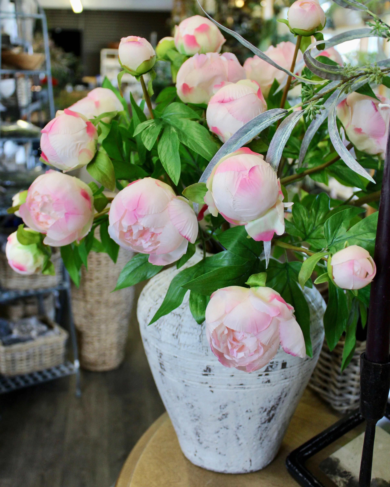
The width across the tall woven floor vase at (102, 311) works out to 24.4cm.
The width across the silvery leaf at (340, 144) works out to 1.2cm.
The width across the open peony bloom at (251, 326) works out to 12.6cm.
The width across the distressed white vase at (217, 390) works out to 31.7cm.
Along its longest axis, the green leaf at (350, 335) measures 11.0cm.
